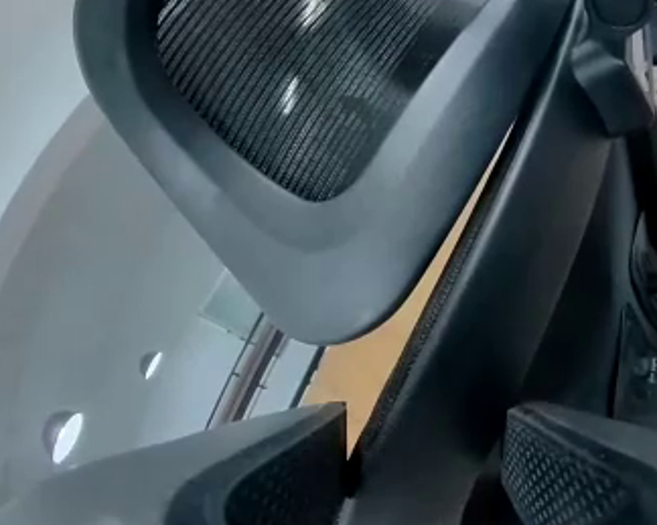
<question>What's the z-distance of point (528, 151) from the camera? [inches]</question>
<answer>about 4.0 inches</answer>
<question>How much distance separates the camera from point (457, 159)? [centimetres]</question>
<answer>about 11.5 centimetres</answer>
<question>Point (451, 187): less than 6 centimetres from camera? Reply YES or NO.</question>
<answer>NO</answer>
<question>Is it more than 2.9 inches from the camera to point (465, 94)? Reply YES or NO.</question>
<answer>YES</answer>
